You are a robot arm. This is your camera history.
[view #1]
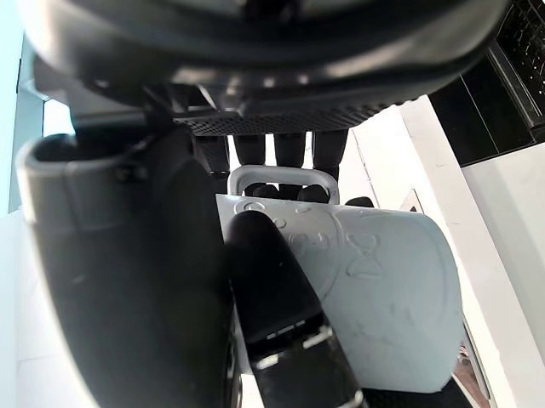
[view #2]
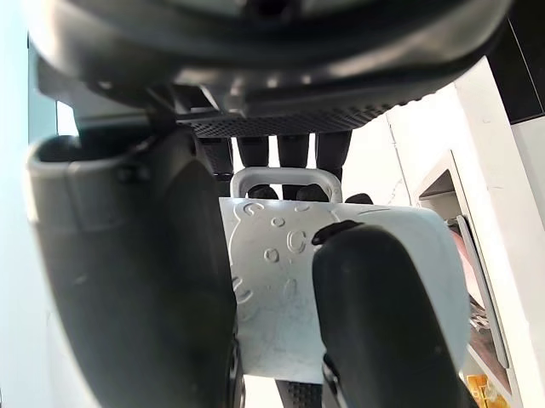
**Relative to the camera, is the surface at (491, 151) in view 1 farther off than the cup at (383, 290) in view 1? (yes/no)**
Yes.

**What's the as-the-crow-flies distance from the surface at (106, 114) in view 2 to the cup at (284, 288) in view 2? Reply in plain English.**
In the real scene, the surface at (106, 114) in view 2 and the cup at (284, 288) in view 2 are separated by 0.062 m, point to point.

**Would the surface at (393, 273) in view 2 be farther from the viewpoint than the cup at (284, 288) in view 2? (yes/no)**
No.

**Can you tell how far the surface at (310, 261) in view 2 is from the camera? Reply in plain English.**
The surface at (310, 261) in view 2 appears at a camera distance of 0.081 m.

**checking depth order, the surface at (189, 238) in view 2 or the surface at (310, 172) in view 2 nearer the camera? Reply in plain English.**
In the depth comparison of the surface at (189, 238) in view 2 and the surface at (310, 172) in view 2, the closer one is the surface at (189, 238) in view 2.

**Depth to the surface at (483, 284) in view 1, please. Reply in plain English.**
Measured from the camera, the surface at (483, 284) in view 1 is 0.284 m away.

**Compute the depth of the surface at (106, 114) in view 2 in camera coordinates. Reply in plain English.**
The z-distance from the camera to the surface at (106, 114) in view 2 is 0.047 m.

